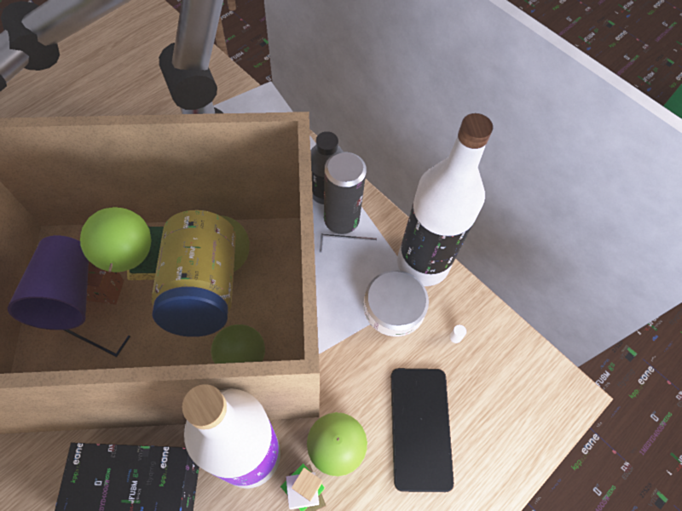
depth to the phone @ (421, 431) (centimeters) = 68.8
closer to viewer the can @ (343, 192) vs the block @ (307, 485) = block
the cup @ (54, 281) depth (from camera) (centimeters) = 62.0
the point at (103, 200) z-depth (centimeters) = 74.9
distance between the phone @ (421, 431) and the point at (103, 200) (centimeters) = 51.3
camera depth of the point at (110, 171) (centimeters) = 69.1
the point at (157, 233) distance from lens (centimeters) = 66.1
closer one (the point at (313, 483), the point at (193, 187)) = point at (313, 483)
